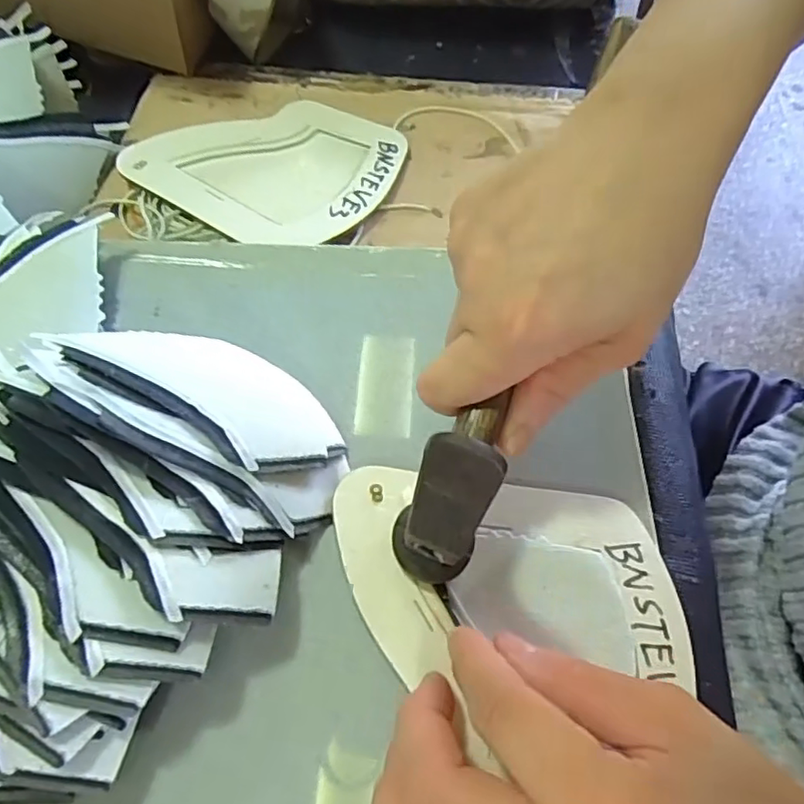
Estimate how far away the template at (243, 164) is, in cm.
34.6
